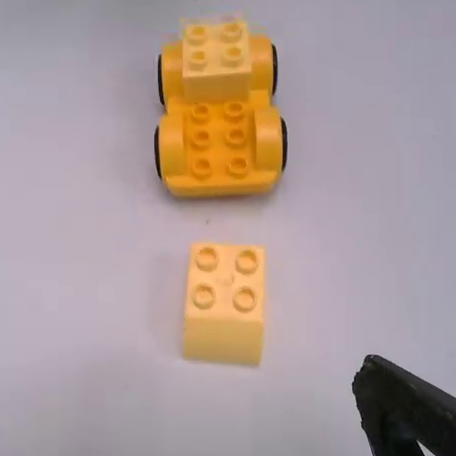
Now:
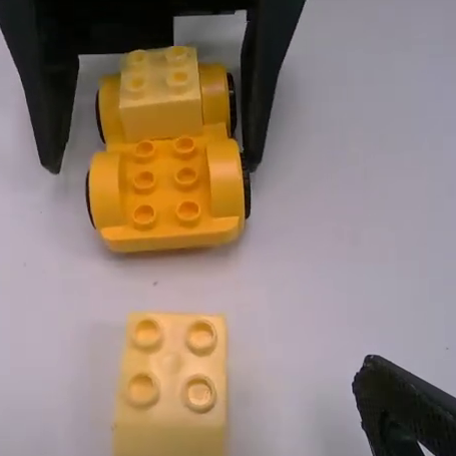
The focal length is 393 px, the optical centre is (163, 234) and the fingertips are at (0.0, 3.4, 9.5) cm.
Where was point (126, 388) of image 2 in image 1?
[193, 293]
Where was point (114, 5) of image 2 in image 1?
out of view
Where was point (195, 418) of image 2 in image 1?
[242, 315]
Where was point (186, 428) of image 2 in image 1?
[235, 321]
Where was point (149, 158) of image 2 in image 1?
[206, 120]
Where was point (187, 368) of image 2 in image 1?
[236, 282]
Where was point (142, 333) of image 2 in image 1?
[203, 256]
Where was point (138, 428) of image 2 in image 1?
[201, 320]
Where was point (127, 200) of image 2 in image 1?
[188, 155]
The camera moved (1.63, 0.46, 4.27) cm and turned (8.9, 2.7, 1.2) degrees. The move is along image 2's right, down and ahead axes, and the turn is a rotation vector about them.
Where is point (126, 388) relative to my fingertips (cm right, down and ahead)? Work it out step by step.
Same point in image 1: (193, 293)
Lens distortion: small
Corrected for the turn = (193, 293) rotated by (-8.9, -2.7, -1.2) degrees = (177, 357)
Disparity in x = 177 − 126 = 51 px
Pixels from centre = 177 − 163 = 14 px
Depth = (focal length × move right − pixels from centre × move ahead) / disparity = (393 × 1.63 − 14 × 4.27) / 51 = (640.59 − 59.78) / 51 = 580.81 / 51 = 11.4 cm
Right of the camera = (x − centre x) × depth / focal length = (126 − 163) × 11.4 / 393 = -1.1 cm
Down from the camera = (y − centre y) × depth / focal length = (388 − 234) × 11.4 / 393 = 4.5 cm
Offset = (right, down, depth) − fingertips = (-1.1, 4.5, 11.4) − (0.0, 3.4, 9.5) = (-1.1, 1.1, 1.9) cm
Would the fingertips close on that exact spot? maybe
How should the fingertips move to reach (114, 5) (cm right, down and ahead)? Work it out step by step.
Same point in image 1: out of view, so can't triangulate
Depth ≈ 18.4 cm
Right of the camera = (x − centre x) × depth / focal length = (114 − 163) × 18.4 / 393 = -2.3 cm
Down from the camera = (y − centre y) × depth / focal length = (5 − 234) × 18.4 / 393 = -10.7 cm
Offset = (right, down, depth) − fingertips = (-2.3, -10.7, 18.4) − (0.0, 3.4, 9.5) = (-2.3, -14.1, 8.9) cm
Would the fingertips close on that exact spot? no
